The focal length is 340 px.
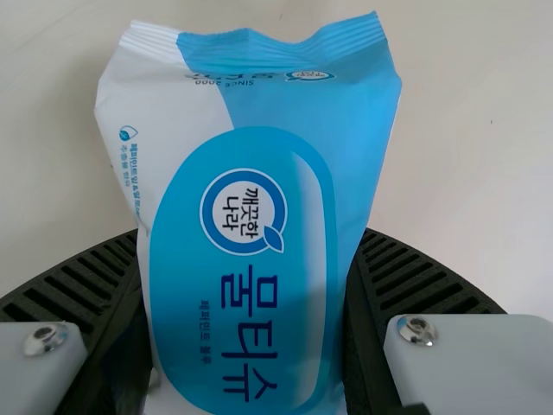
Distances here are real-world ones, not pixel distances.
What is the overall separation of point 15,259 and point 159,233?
98mm

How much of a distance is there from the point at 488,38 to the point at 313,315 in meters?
0.189

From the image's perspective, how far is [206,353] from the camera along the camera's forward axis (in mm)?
85

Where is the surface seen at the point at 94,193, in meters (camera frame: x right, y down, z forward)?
(-0.079, -0.004, 0.145)

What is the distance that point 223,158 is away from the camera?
0.082 metres

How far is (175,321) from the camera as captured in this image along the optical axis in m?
0.085

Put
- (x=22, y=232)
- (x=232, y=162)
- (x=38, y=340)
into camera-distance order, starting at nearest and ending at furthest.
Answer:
1. (x=38, y=340)
2. (x=232, y=162)
3. (x=22, y=232)

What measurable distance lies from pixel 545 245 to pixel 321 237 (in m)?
0.169

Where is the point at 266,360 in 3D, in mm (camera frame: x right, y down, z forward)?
(-3, 41, 86)

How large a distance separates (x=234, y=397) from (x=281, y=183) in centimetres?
5.7

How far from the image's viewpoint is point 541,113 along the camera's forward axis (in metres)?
0.188

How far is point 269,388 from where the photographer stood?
0.087m

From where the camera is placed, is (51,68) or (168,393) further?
(51,68)

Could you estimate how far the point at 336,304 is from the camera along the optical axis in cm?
8.8

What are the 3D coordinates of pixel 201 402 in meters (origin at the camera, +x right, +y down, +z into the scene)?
(-0.020, 0.053, 0.088)

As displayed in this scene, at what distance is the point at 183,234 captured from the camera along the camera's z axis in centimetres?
8.3

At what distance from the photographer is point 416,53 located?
0.176 metres

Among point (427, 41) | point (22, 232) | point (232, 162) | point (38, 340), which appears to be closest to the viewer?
point (38, 340)

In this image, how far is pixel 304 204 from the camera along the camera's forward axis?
0.084 meters

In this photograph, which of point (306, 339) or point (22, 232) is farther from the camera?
point (22, 232)

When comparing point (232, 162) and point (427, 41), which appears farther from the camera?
point (427, 41)

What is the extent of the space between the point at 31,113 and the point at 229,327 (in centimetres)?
13.0

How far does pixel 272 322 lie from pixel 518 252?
0.534 ft
